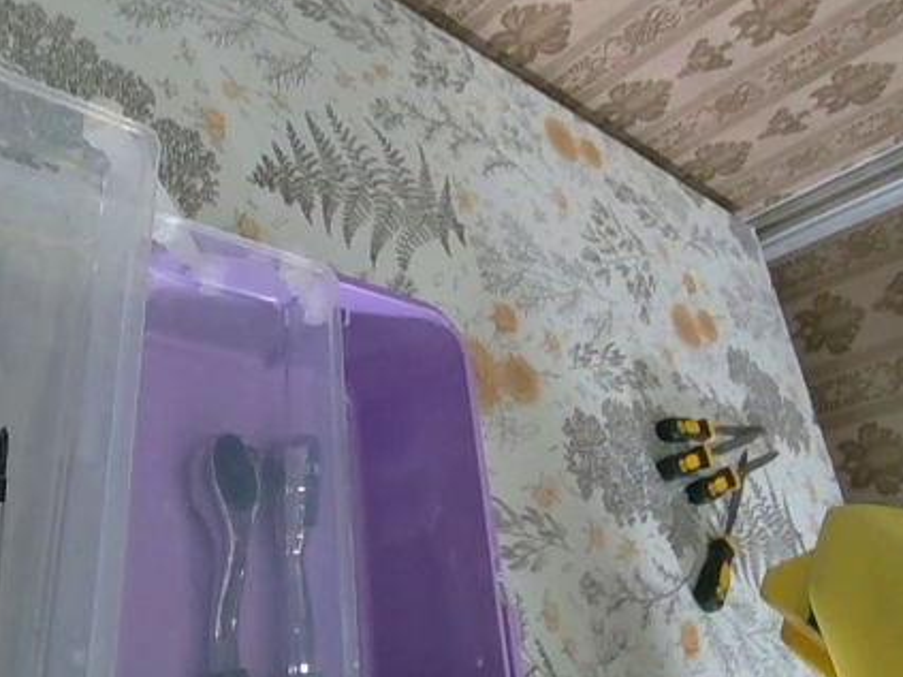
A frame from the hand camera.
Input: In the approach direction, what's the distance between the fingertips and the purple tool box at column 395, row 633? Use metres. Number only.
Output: 0.158
